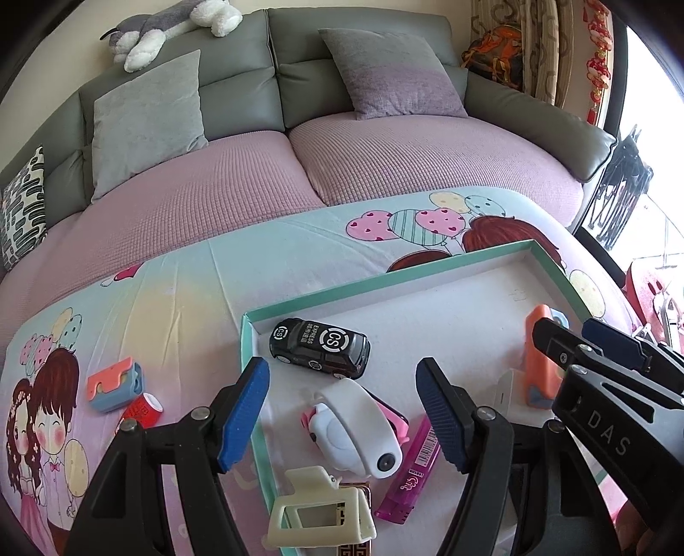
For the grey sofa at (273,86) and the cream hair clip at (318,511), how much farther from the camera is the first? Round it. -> 51 centimetres.
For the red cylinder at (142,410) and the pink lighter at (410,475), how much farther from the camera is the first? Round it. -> 2 centimetres.
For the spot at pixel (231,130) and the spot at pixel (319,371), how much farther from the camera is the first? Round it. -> 46 centimetres.
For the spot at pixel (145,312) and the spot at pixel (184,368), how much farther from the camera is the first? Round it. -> 4 centimetres.
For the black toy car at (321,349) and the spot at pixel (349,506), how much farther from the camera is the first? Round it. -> 7 centimetres.
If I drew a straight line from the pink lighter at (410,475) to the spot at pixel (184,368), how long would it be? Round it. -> 19 centimetres.
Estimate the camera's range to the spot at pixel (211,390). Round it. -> 18 centimetres.
